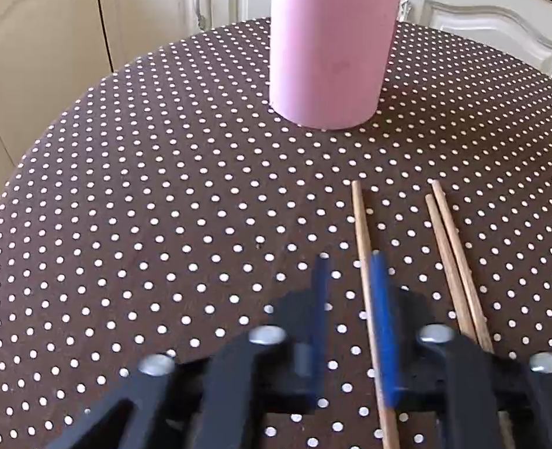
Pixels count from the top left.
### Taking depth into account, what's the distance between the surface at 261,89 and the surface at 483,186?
The vector from the surface at 261,89 to the surface at 483,186 has a length of 17.7 cm.

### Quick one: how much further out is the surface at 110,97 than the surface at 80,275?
Compared with the surface at 80,275, the surface at 110,97 is farther from the lens by 9.5 cm.

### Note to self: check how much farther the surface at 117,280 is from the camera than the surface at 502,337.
Measured from the camera, the surface at 117,280 sits behind the surface at 502,337 by 2.5 cm.

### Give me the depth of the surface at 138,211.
The depth of the surface at 138,211 is 19.2 cm.

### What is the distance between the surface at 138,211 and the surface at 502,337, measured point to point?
The direct distance between the surface at 138,211 and the surface at 502,337 works out to 19.9 cm.

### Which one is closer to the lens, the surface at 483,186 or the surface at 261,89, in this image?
Of the two, the surface at 483,186 and the surface at 261,89, the one nearest the camera is the surface at 483,186.

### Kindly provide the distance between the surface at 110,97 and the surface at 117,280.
The Euclidean distance from the surface at 110,97 to the surface at 117,280 measures 17.0 cm.

